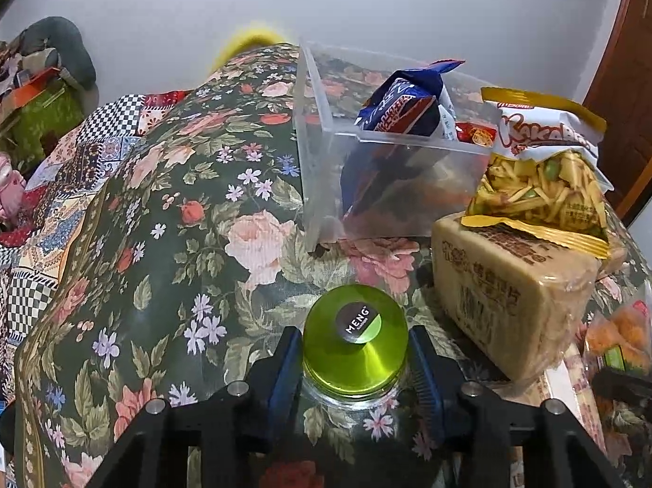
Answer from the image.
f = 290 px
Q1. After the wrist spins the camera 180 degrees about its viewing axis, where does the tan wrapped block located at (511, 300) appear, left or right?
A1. Left.

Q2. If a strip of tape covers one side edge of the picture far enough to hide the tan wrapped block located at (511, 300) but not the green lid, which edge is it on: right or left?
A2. Right.

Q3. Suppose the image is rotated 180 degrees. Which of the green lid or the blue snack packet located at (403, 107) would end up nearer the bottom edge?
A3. The blue snack packet.

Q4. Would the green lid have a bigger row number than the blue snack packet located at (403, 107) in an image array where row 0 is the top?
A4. Yes.

